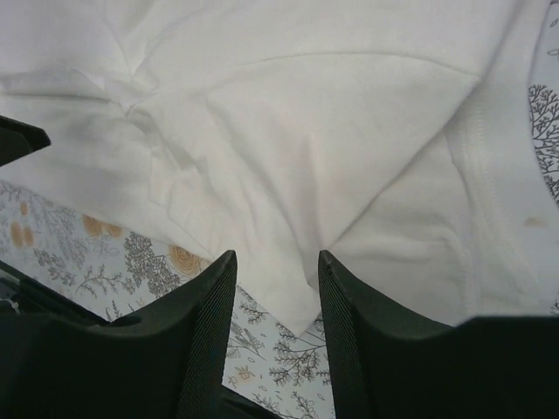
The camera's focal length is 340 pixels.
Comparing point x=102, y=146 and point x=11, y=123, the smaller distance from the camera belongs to point x=11, y=123.
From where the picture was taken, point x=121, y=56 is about 30.3 centimetres away.
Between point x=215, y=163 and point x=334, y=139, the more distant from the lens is point x=215, y=163.
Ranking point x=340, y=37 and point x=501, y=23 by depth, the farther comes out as point x=340, y=37.
